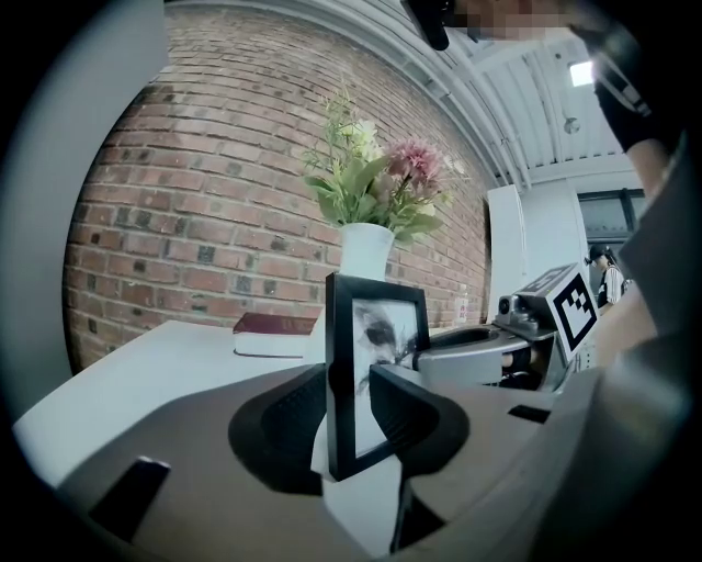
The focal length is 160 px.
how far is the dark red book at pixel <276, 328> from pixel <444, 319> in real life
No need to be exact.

It's about 0.87 meters.

